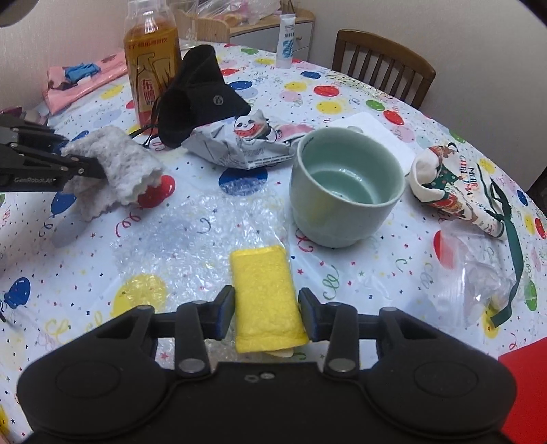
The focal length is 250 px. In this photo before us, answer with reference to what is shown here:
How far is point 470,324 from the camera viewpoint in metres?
0.185

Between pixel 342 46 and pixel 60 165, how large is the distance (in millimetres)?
1156

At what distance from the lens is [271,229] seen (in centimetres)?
23.1

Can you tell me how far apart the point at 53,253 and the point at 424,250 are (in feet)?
1.276

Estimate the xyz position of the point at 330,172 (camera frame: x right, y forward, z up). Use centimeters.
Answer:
(5.8, 23.1, 5.7)

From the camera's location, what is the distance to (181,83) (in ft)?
0.819

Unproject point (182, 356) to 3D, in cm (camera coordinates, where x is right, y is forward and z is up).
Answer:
(-2.3, 6.0, -3.3)

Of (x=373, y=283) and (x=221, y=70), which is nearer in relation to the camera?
(x=373, y=283)

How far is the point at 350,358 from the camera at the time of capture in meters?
0.060

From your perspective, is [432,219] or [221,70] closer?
[432,219]

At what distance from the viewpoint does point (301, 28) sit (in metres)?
0.806

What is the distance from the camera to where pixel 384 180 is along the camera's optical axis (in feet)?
0.650

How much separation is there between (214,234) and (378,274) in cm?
15.2

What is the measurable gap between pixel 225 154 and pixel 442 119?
1.127 metres

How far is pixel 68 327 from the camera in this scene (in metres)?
0.161

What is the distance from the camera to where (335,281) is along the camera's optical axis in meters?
0.206

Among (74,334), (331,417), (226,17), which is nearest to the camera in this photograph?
(331,417)

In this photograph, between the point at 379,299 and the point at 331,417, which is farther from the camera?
the point at 379,299

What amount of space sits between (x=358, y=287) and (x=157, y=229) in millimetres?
188

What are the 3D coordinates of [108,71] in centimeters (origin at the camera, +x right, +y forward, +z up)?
(-38.8, 43.4, 39.4)

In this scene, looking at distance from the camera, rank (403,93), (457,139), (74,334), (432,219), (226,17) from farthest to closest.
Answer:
(403,93) > (226,17) > (457,139) > (432,219) > (74,334)

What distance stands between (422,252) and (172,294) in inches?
9.51

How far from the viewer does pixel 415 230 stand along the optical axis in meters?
0.243
